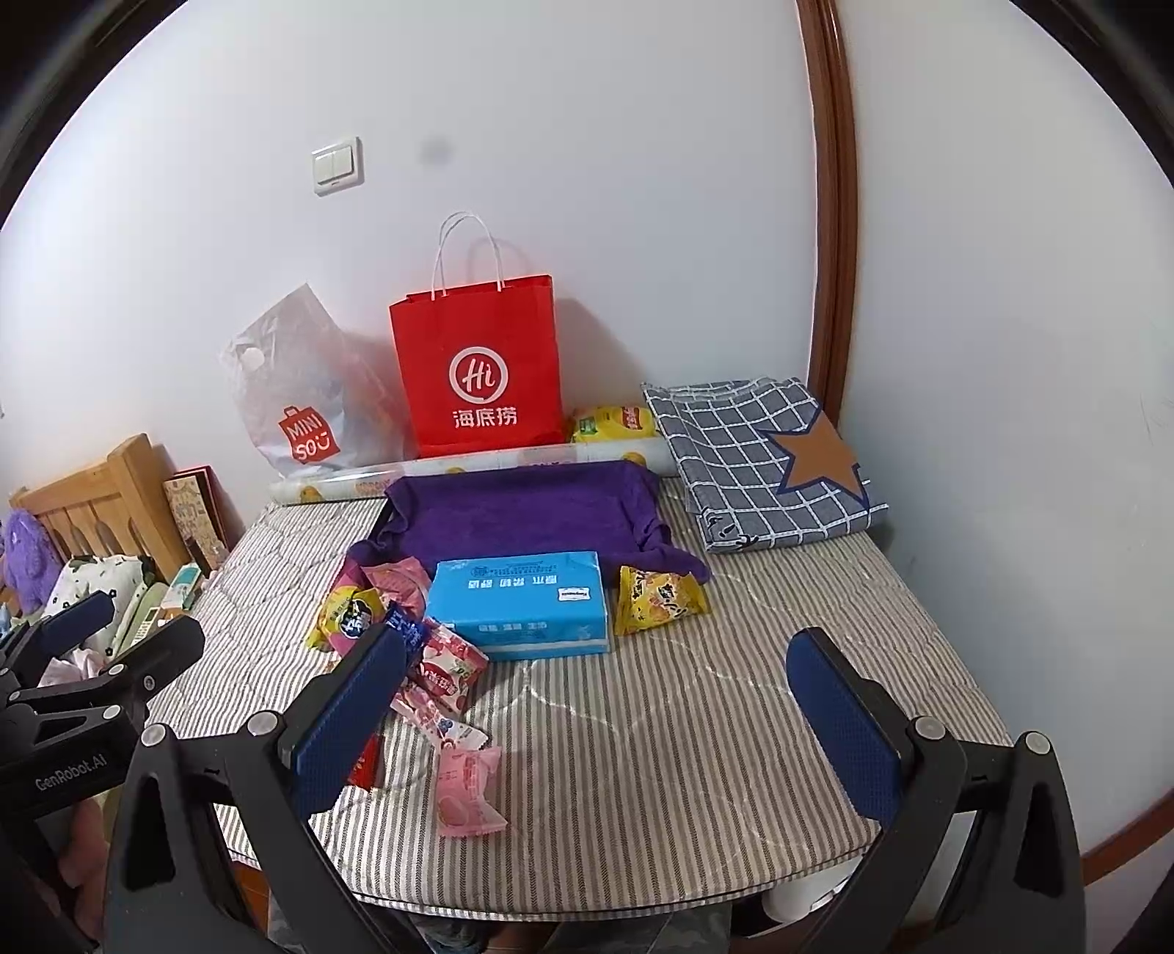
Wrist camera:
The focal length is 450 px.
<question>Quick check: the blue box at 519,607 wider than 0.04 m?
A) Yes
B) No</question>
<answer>A</answer>
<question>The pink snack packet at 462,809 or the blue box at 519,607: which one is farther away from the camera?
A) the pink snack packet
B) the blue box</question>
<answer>B</answer>
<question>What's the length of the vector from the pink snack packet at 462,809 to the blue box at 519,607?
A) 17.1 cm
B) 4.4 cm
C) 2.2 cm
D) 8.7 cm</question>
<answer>A</answer>
